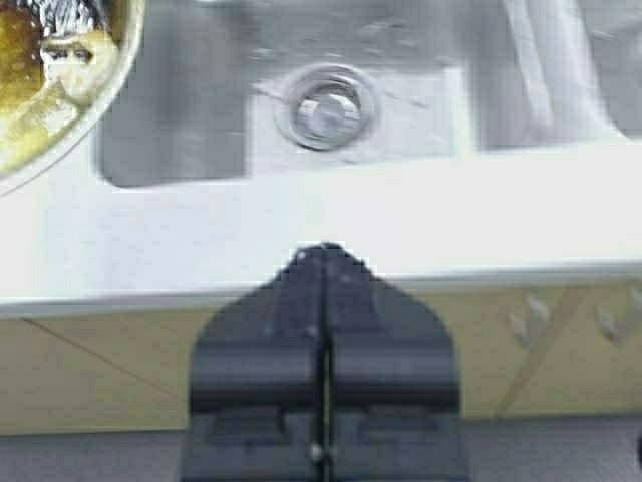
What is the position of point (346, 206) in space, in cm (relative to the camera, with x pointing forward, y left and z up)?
(45.8, 0.2, 1.5)

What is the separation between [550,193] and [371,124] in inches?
13.56

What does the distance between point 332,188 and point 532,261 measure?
14.8cm

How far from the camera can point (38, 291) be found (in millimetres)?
452

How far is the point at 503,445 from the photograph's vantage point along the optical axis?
1128mm

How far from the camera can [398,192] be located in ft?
1.494

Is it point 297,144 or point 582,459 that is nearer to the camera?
point 297,144

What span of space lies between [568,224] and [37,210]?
37.3 centimetres

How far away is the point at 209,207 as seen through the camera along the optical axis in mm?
467

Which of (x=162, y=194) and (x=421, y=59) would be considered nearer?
(x=162, y=194)

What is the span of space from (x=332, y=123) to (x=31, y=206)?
37.3 centimetres

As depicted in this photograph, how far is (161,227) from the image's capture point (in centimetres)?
46.1

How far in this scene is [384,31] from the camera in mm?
761

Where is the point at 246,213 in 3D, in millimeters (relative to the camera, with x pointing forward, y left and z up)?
(466, 74, 10)

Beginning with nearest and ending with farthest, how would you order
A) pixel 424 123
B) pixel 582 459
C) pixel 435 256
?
1. pixel 435 256
2. pixel 424 123
3. pixel 582 459

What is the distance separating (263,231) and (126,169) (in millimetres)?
137

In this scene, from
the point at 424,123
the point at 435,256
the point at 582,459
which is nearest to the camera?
the point at 435,256

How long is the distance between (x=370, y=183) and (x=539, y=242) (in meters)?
0.123

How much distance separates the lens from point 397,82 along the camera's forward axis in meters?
0.766

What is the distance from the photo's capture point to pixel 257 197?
46.8 centimetres

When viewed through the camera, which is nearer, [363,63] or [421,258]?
[421,258]

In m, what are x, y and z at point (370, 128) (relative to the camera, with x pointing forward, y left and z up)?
(0.744, -0.025, 0.115)

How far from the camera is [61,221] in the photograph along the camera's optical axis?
46.0 cm
